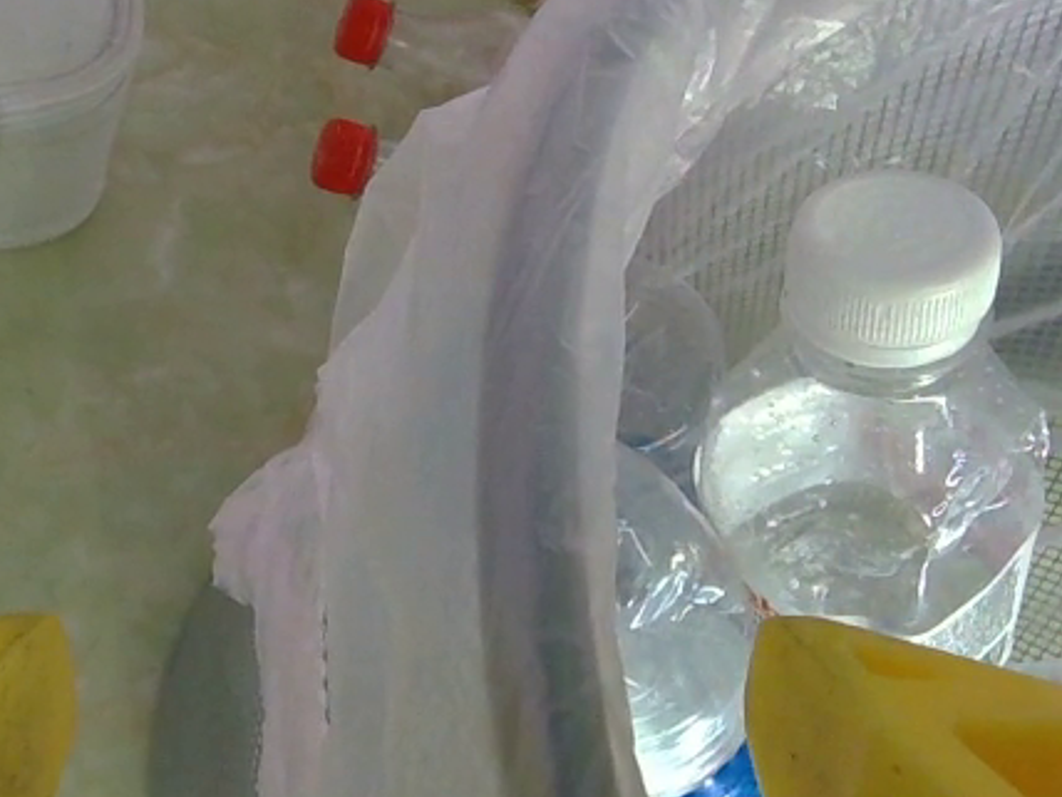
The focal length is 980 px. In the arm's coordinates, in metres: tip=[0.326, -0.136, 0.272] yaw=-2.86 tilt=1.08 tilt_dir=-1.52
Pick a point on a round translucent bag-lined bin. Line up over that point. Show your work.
Round translucent bag-lined bin: at (571, 321)
Going straight down, the gripper lands at: (76, 772)
Offset right in the image ≈ 0.008 m
Offset up in the image ≈ 0.023 m
Image right, in the arm's axes = (cos(yaw), sin(yaw)) = (cos(-2.86), sin(-2.86)) = (-0.961, -0.278)
Image up, in the arm's axes = (-sin(yaw), cos(yaw)) = (0.278, -0.961)
Move = offset right * image right + offset up * image up = 0.008 * (-0.961, -0.278) + 0.023 * (0.278, -0.961) = (-0.001, -0.024) m
Target = tip + move = (0.326, -0.136) + (-0.001, -0.024) = (0.325, -0.160) m
Distance to move = sqrt((-0.001)^2 + (-0.024)^2) = 0.024 m
Lined up before moving (within 0.02 m)? 0.024 >= 0.02, so no
